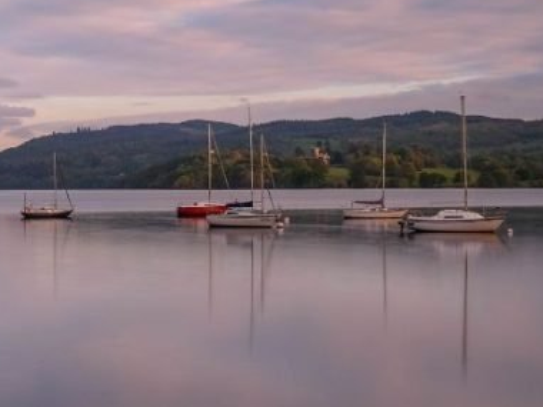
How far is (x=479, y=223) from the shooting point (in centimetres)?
6306

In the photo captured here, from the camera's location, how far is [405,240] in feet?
197

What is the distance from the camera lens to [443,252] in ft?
168

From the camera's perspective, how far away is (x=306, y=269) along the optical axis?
136 feet

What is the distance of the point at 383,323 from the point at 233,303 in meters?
5.11

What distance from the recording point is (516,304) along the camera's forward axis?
99.2 feet

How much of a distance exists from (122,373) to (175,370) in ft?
3.19

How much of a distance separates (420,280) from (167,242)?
23.4 m

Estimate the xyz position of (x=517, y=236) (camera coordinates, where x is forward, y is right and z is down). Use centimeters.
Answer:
(6380, 1365, 186)

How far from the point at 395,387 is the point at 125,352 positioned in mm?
5664

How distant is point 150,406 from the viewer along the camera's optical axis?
15815 millimetres

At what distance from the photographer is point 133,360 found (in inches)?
787

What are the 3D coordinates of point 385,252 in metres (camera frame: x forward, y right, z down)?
(50.76, 5.06, 2.23)

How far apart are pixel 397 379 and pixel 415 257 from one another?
2908 centimetres

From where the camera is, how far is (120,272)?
39792 millimetres

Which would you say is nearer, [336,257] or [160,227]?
[336,257]

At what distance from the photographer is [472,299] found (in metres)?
31.5

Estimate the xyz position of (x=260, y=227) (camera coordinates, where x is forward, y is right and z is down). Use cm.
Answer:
(6932, -76, 156)

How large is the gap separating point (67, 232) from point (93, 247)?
51.5ft
